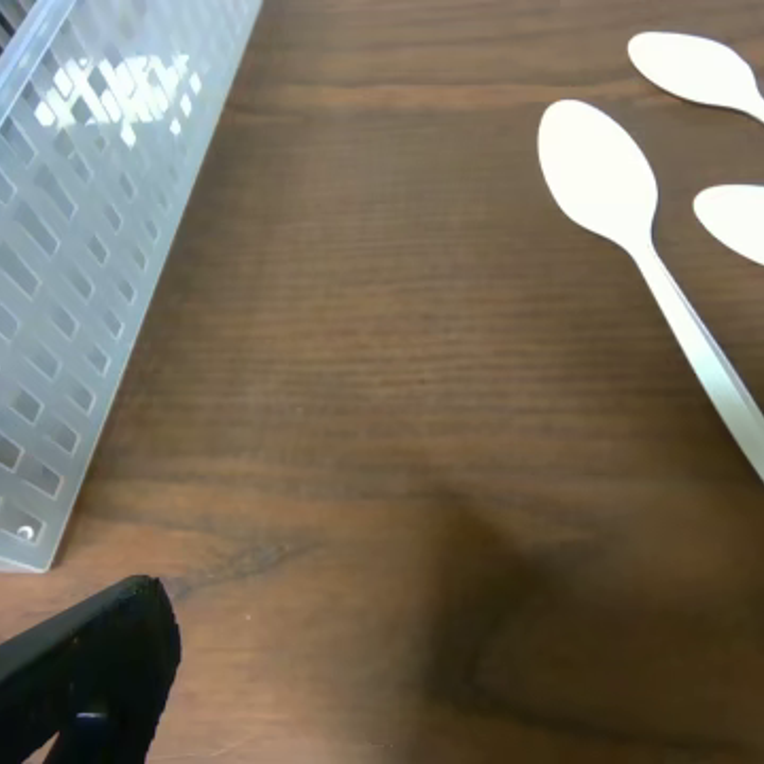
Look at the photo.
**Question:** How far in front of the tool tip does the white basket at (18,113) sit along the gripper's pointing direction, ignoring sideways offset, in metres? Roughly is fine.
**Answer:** ~0.12 metres

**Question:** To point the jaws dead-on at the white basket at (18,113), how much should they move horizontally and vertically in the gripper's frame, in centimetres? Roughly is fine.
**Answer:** left by 12 centimetres and up by 6 centimetres

